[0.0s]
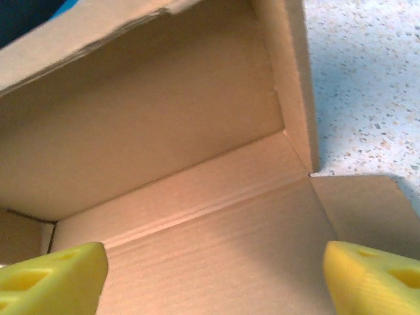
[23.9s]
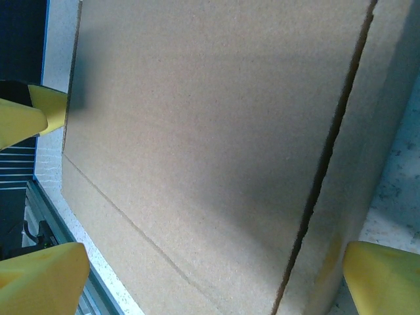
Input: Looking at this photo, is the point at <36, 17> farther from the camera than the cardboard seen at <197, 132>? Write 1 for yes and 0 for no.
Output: 1
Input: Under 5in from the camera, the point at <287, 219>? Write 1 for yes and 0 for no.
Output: 1
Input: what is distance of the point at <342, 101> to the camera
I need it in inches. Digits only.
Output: 3.0
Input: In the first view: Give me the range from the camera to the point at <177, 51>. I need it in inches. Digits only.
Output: 5.6
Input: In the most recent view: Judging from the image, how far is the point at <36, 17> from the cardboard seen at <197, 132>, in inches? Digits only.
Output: 27.7
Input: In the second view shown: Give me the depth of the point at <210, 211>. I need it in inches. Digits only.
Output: 4.6
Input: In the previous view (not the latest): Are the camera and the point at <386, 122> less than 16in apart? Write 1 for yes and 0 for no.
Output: 1
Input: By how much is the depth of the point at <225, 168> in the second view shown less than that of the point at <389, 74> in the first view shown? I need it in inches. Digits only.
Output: 4.1
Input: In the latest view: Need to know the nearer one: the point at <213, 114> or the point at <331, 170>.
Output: point at <331, 170>
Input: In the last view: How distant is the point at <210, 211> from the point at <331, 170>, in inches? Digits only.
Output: 2.3
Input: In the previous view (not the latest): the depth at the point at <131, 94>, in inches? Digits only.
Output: 6.3
